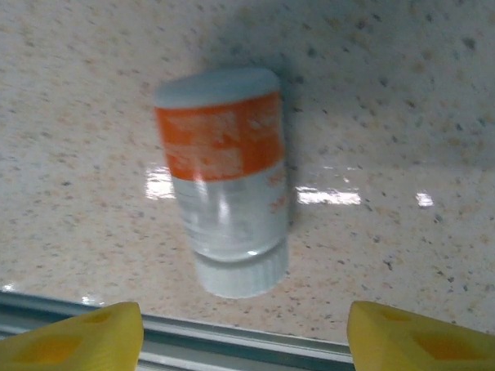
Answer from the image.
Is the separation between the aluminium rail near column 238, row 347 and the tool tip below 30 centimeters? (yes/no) yes
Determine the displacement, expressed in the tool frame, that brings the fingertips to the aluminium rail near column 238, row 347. 0.2 centimeters left; 11.4 centimeters down; 8.1 centimeters forward
